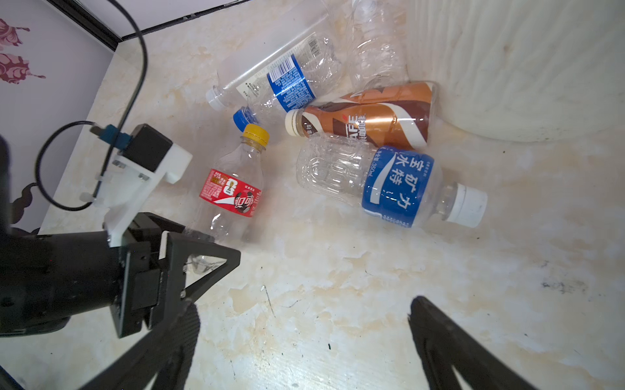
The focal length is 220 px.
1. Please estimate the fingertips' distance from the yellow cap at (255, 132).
approx 211 millimeters
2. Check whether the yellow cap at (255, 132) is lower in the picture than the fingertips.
no
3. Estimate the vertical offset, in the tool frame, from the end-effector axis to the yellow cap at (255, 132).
up by 22 millimeters
